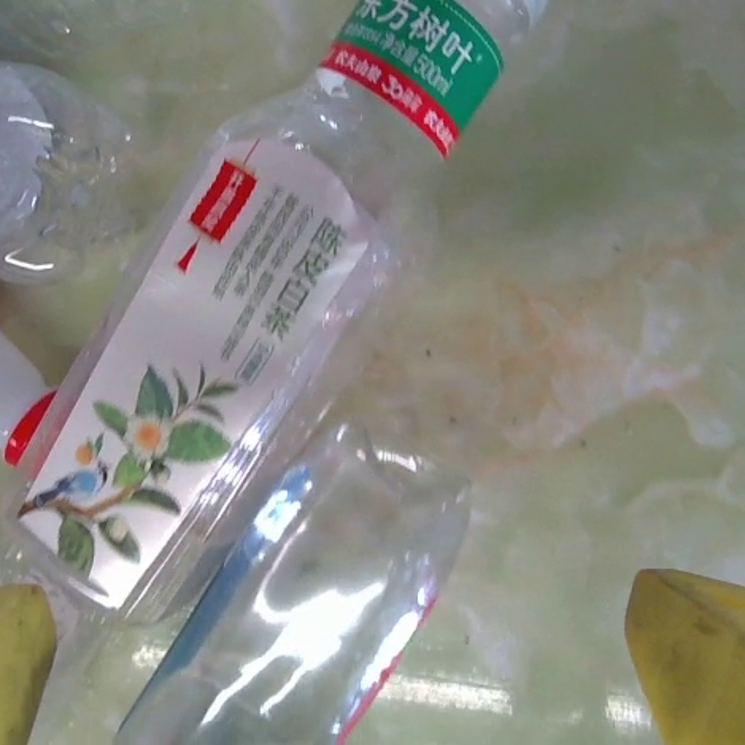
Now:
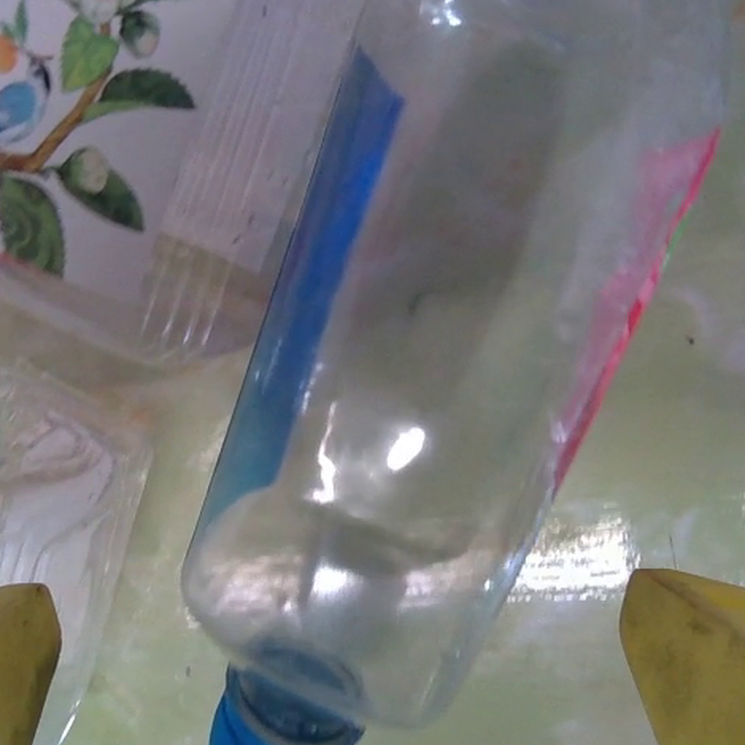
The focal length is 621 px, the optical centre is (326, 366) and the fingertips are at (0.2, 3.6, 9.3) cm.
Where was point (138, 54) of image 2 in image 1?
[157, 481]
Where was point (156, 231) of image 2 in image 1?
[146, 566]
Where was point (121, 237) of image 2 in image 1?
[126, 565]
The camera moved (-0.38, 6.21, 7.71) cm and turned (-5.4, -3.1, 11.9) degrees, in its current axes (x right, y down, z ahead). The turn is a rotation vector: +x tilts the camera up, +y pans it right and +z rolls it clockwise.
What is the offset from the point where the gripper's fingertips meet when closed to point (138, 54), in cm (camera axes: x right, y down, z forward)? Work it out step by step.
In image 1: (157, 481)
Lens distortion: small
Corrected for the turn = (157, 481) rotated by (5.4, 3.1, -11.9) degrees = (215, 449)
Shift in y = 449 - 54 = 395 px
Pixels from centre = 449 - 366 = 83 px
Depth = (focal length * move down - pixels from centre * move ahead) / shift = (621 * 6.21 - 83 * 7.71) / 395 = (3856.41 - 639.93) / 395 = 3216.48 / 395 = 8.1 cm
Right of the camera = (x - centre x) * depth / focal length = (138 - 326) * 8.1 / 621 = -2.5 cm
Down from the camera = (y - centre y) * depth / focal length = (54 - 366) * 8.1 / 621 = -4.1 cm
Offset = (right, down, depth) - fingertips = (-2.5, -4.1, 8.1) - (0.2, 3.6, 9.3) = (-2.7, -7.7, -1.2) cm
Is that point where the fingertips would close? no
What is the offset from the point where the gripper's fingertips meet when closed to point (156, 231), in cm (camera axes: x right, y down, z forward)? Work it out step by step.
In image 1: (146, 566)
Lens distortion: small
Corrected for the turn = (146, 566) rotated by (5.4, 3.1, -11.9) degrees = (223, 529)
Shift in y = 529 - 231 = 298 px
Pixels from centre = 529 - 366 = 163 px
Depth = (focal length * move down - pixels from centre * move ahead) / shift = (621 * 6.21 - 163 * 7.71) / 298 = (3856.41 - 1256.73) / 298 = 2599.68 / 298 = 8.7 cm
Right of the camera = (x - centre x) * depth / focal length = (156 - 326) * 8.7 / 621 = -2.4 cm
Down from the camera = (y - centre y) * depth / focal length = (231 - 366) * 8.7 / 621 = -1.9 cm
Offset = (right, down, depth) - fingertips = (-2.4, -1.9, 8.7) - (0.2, 3.6, 9.3) = (-2.6, -5.5, -0.6) cm
Is that point where the fingertips would close? no
